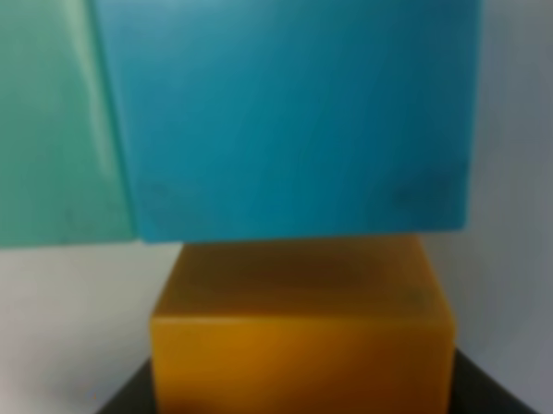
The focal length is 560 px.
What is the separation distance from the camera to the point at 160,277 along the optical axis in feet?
0.368

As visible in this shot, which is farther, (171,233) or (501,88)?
(501,88)

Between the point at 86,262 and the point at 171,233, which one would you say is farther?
the point at 86,262

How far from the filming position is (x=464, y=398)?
100 millimetres

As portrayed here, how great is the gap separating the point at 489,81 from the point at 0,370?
0.113 m

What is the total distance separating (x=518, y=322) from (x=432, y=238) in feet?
0.088

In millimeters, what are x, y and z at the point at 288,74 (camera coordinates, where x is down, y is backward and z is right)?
(-14, -59, 1)

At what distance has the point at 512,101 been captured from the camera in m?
0.097

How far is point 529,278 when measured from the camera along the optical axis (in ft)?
0.367

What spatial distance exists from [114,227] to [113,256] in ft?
0.141

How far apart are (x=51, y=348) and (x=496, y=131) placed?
0.097 m

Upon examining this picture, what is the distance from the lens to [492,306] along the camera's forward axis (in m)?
0.115

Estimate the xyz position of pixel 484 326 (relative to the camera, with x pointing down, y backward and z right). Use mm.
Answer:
(23, -109, 40)

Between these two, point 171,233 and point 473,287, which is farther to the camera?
point 473,287

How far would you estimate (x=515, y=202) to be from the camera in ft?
0.345

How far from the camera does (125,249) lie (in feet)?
0.356

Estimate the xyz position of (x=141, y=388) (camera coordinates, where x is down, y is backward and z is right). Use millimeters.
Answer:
(33, -103, -25)

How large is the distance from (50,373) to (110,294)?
2.7 centimetres

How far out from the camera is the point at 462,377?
0.342 ft

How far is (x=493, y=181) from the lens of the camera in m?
0.104
